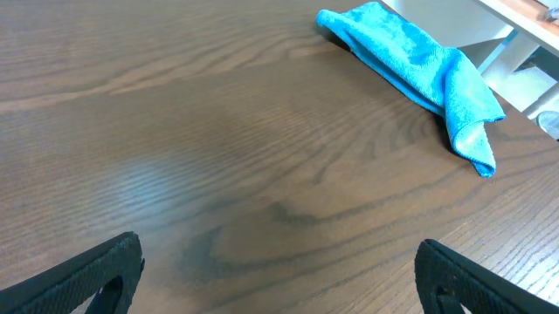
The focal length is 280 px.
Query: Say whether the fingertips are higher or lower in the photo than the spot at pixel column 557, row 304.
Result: The fingertips are higher in the photo.
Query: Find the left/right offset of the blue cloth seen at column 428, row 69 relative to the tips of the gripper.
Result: Around 0.196 metres right.
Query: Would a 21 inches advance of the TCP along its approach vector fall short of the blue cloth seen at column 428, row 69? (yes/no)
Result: No.
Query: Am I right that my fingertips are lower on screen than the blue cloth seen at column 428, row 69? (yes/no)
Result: Yes.
